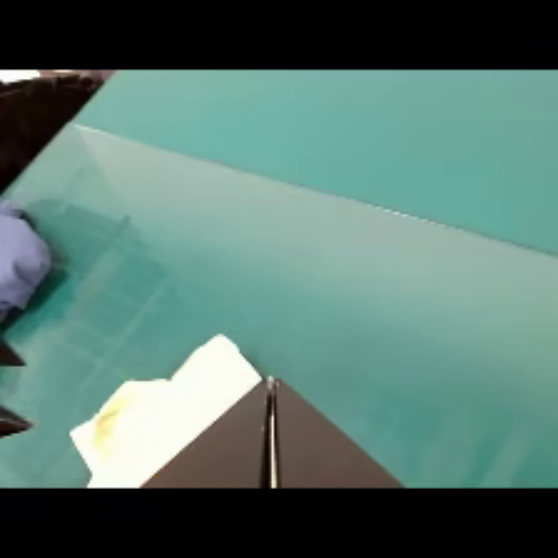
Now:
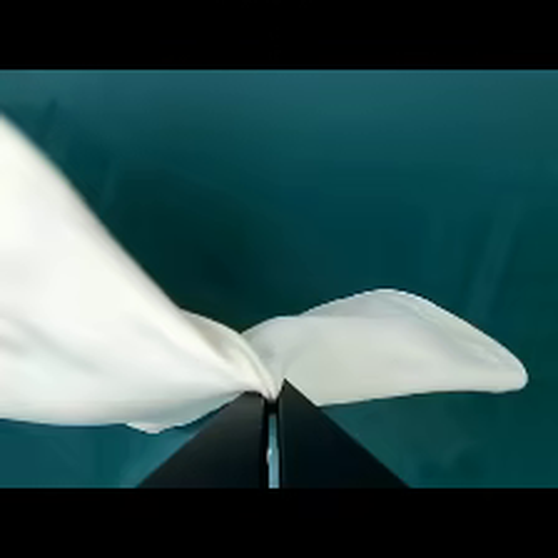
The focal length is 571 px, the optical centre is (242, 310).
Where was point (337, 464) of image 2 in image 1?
on the gripper
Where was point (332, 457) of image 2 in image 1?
on the gripper
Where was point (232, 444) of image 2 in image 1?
on the gripper
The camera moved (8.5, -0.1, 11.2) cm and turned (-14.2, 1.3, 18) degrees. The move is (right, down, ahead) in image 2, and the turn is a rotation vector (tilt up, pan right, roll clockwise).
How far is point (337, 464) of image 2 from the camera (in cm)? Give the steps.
Match in image 1: it moves with the camera, so can't triangulate
Estimated depth ≈ 11.0 cm
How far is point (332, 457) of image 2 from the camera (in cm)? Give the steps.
Match in image 1: it moves with the camera, so can't triangulate
Estimated depth ≈ 11.4 cm
